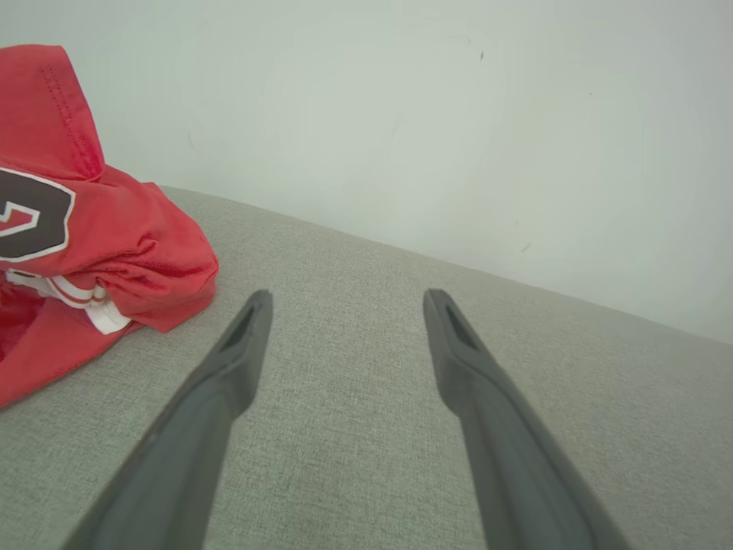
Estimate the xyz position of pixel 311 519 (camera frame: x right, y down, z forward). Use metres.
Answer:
(-0.028, 0.126, 0.181)

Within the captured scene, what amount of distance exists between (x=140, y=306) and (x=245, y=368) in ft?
0.579

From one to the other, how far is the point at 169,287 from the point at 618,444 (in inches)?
13.19

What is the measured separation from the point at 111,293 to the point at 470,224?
542mm

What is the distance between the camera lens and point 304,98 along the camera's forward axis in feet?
1.844

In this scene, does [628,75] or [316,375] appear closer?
[316,375]

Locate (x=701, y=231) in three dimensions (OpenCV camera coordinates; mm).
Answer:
(540, -70, 614)

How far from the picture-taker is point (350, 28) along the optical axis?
523mm

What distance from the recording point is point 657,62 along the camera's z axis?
51.7 centimetres

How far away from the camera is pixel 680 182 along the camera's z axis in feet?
1.913

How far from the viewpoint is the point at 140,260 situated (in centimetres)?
21.1

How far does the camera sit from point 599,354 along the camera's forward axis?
1.235 ft

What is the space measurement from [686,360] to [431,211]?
38.2 centimetres

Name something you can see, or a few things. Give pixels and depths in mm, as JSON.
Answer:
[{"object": "stitched hem", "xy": [71, 114], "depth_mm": 232}]

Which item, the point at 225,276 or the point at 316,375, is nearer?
the point at 316,375

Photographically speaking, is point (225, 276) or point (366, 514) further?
point (225, 276)

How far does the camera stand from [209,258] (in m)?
0.262

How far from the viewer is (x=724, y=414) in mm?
344
